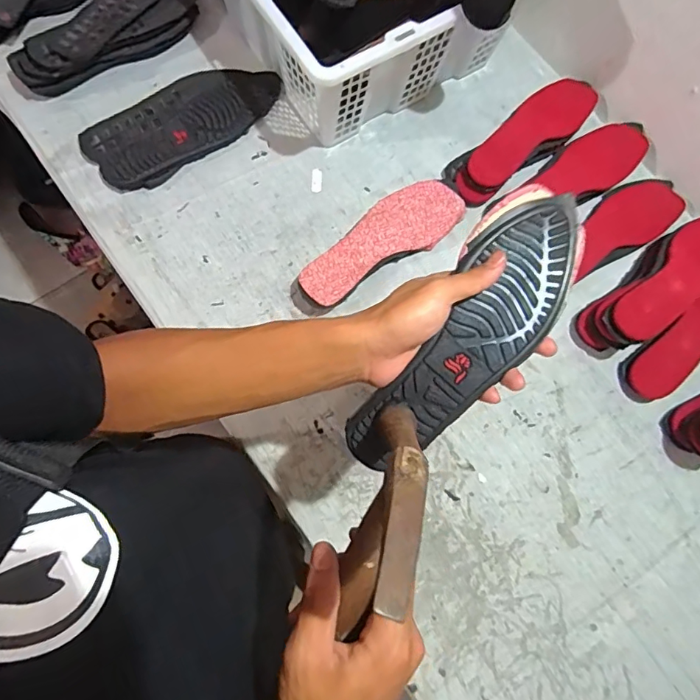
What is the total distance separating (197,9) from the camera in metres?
0.693

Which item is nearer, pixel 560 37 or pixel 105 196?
pixel 105 196

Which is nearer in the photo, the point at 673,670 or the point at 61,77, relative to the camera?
the point at 673,670

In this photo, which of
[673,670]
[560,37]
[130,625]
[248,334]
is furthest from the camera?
[560,37]

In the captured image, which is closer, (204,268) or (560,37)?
(204,268)

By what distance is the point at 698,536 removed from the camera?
58.3 centimetres

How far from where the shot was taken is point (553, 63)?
73.1 centimetres

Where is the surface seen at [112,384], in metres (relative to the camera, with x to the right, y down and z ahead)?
(-0.166, 0.024, 0.344)

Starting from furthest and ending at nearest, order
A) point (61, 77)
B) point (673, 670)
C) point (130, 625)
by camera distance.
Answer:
point (61, 77)
point (673, 670)
point (130, 625)

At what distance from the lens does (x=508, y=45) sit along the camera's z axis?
2.356 ft

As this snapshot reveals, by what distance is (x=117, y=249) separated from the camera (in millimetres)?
618

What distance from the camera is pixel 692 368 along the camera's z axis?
607 mm

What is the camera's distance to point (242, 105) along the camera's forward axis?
679mm

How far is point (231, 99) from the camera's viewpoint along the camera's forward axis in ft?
2.200

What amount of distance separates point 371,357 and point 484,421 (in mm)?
314

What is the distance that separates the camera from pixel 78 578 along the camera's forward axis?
20.6cm

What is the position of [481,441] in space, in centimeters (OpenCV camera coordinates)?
(15.9, 11.0, 59.7)

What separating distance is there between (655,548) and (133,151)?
0.806 m

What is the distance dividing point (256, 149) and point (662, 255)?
547mm

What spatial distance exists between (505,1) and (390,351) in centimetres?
42.8

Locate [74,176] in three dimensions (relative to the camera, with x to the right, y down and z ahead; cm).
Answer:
(-35.6, -22.4, 63.8)

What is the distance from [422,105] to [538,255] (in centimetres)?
44.9

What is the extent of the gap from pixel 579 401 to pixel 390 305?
1.312ft
